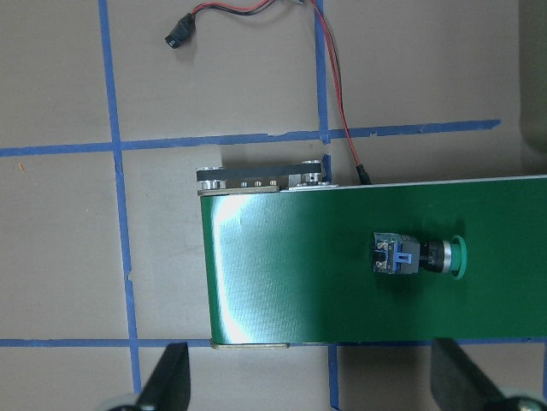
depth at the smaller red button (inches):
no smaller red button visible
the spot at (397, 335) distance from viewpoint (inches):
15.1
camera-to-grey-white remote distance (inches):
not found
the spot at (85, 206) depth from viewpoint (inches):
18.5
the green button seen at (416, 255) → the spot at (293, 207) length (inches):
4.6
